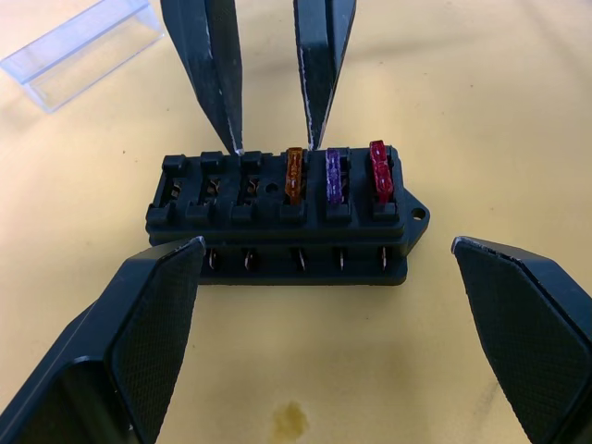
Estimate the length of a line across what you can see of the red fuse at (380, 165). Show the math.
Real size ≈ 2.1 cm
Endpoints: (375, 140), (387, 201)
Apparent size = √((387 - 375)² + (201 - 140)²) = 62 px
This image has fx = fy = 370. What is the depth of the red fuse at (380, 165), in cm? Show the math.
Distance from the camera = focal length · real size / apparent size = 370 · 2.1 / 62 = 12.5 cm
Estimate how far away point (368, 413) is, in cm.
11.0
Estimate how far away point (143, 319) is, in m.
0.065
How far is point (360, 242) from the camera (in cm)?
11.8
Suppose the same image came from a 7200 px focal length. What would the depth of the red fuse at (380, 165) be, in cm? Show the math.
Distance from the camera = focal length · real size / apparent size = 7200 · 2.1 / 62 = 243.9 cm
